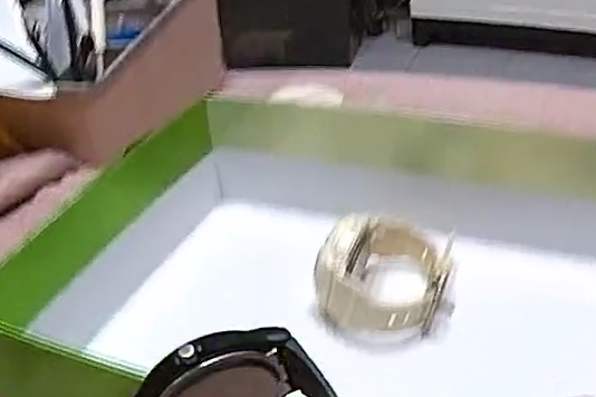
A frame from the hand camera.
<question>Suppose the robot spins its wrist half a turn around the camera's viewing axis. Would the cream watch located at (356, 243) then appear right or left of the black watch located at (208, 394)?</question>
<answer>Left</answer>
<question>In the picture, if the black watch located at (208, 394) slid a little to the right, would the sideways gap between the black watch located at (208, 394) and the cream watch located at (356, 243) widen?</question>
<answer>No</answer>
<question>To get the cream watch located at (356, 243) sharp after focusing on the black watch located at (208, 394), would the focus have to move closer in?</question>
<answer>No</answer>
